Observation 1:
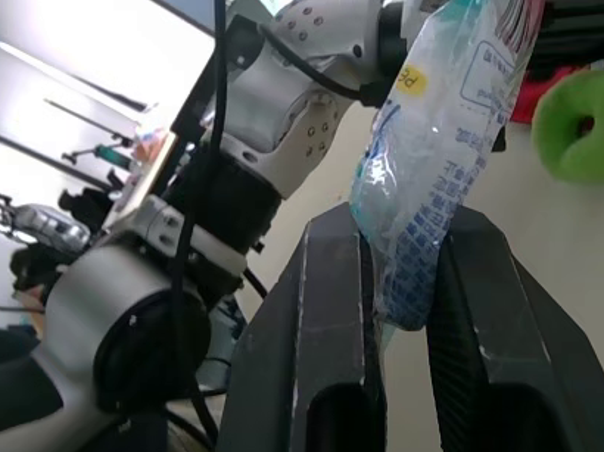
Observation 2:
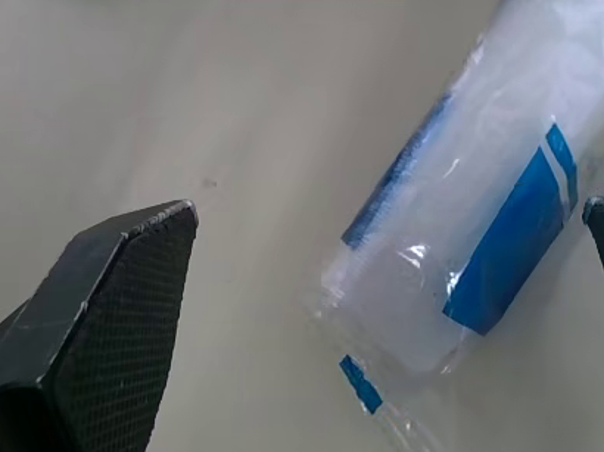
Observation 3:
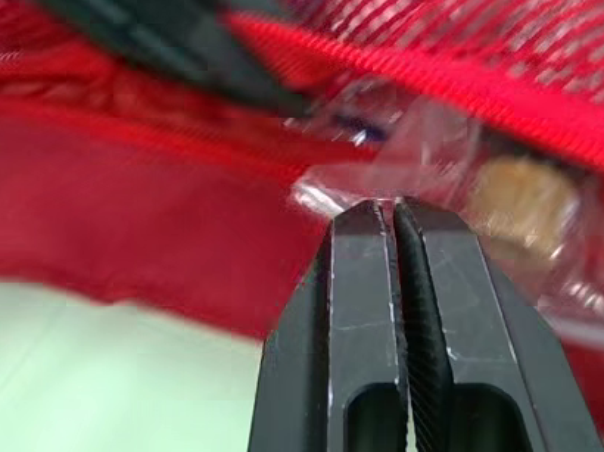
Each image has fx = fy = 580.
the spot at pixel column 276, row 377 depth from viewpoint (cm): 6
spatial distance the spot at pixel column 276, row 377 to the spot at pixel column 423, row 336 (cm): 2
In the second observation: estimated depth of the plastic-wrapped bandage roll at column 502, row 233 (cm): 12
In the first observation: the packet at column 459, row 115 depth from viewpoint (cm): 7
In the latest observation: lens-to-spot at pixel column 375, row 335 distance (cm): 6
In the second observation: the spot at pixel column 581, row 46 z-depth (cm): 12
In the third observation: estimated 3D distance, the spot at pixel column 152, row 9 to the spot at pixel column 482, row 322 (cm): 9
